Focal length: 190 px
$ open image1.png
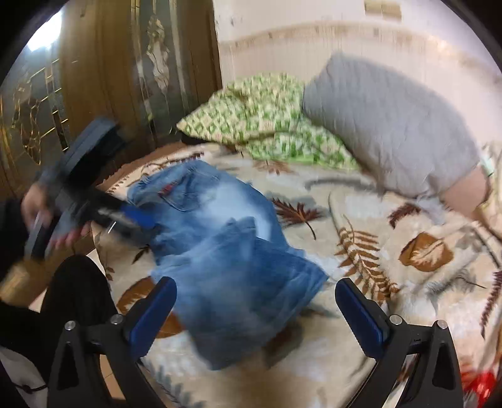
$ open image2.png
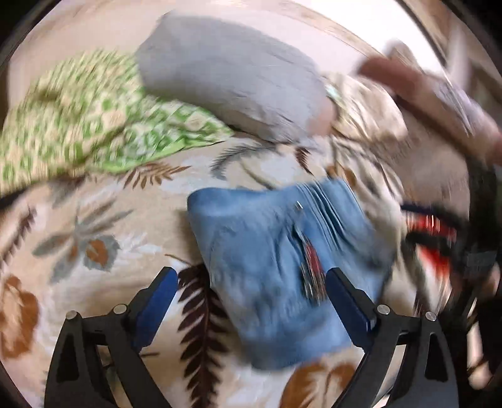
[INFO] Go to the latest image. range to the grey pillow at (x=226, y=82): 373 mm
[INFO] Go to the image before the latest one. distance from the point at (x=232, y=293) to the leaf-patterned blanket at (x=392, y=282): 228 mm
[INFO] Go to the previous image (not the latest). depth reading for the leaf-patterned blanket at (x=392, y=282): 221 mm
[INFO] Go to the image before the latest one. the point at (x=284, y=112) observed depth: 534 mm
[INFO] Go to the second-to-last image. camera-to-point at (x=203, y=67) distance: 916 mm
